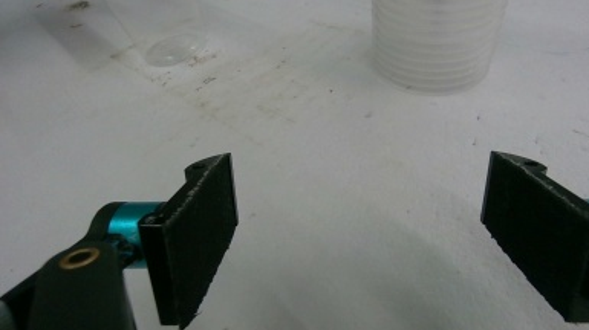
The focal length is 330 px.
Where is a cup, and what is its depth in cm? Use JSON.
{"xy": [438, 11], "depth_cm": 15.4}
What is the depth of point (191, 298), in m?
0.071
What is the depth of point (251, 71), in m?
0.218
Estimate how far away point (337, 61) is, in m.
0.216
